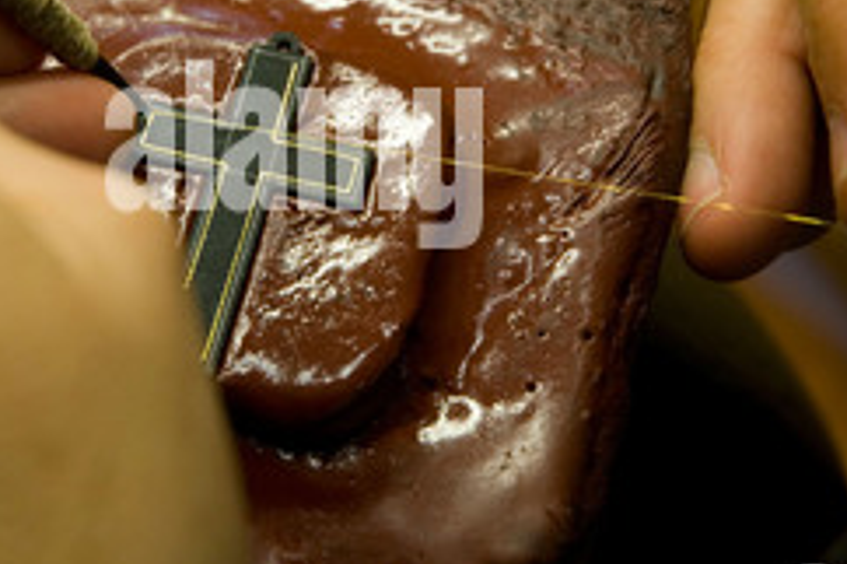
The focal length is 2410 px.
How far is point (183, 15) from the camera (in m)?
0.32
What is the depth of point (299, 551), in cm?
29.1
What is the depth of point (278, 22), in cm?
32.1
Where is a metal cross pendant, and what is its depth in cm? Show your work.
Position in the image: (250, 173)
Edge pixels: (208, 369), (292, 36)
Span in pixels = sqrt((292 - 208)**2 + (369 - 36)**2) = 343 px
True span ~ 4.4 cm
Depth = focal length * true span / span in pixels = 2410 * 4.4 / 343 = 30.9 cm
